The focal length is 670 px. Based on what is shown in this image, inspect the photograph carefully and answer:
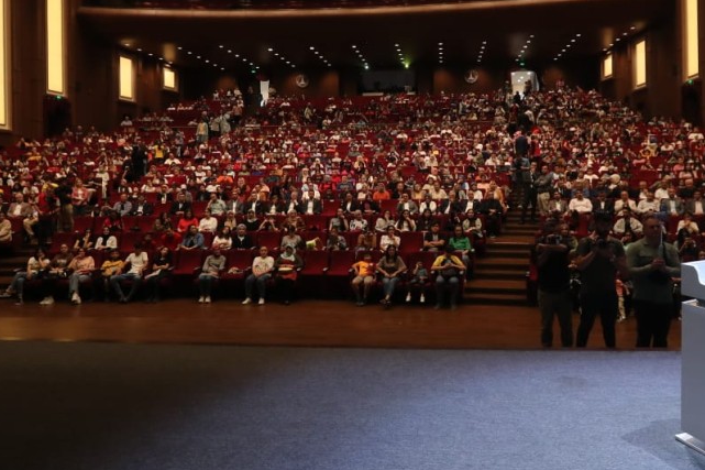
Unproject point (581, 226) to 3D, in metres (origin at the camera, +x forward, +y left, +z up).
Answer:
(9.74, -3.41, 0.14)

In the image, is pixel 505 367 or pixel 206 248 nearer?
pixel 505 367

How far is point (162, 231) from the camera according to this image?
1112cm

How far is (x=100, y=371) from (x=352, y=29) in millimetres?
20536

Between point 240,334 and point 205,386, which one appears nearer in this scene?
point 205,386

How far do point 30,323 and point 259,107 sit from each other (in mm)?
19884

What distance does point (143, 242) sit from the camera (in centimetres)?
1035

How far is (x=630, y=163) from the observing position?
542 inches

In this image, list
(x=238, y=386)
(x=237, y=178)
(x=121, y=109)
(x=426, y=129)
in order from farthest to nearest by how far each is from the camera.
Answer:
(x=121, y=109)
(x=426, y=129)
(x=237, y=178)
(x=238, y=386)

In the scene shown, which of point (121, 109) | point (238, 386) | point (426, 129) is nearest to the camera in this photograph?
point (238, 386)

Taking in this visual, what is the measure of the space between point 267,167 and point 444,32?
1144cm

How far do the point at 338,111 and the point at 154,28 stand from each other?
7.10 metres

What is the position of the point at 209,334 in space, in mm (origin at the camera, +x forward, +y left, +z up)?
(6776, 1384, -949)

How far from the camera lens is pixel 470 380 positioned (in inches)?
173

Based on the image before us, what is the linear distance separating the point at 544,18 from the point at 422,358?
19.3 meters

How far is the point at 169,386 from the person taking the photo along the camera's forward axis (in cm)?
456

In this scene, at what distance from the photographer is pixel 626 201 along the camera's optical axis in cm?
997

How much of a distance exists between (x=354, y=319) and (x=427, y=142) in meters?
10.2

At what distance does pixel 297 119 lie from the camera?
23.2 meters

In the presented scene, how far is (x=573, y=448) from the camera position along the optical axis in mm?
3224

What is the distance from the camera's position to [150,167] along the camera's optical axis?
17.3m

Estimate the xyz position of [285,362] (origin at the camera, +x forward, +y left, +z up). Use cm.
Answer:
(506, 48, -92)

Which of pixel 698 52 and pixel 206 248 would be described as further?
pixel 698 52
